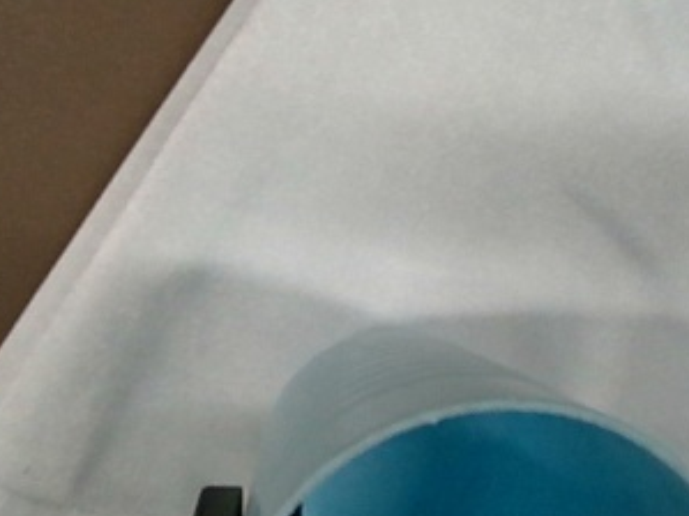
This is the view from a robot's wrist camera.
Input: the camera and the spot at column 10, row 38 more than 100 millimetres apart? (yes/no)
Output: yes
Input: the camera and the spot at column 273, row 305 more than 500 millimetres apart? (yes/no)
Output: no
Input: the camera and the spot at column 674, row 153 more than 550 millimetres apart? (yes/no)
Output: no
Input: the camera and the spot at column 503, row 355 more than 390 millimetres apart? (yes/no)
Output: no
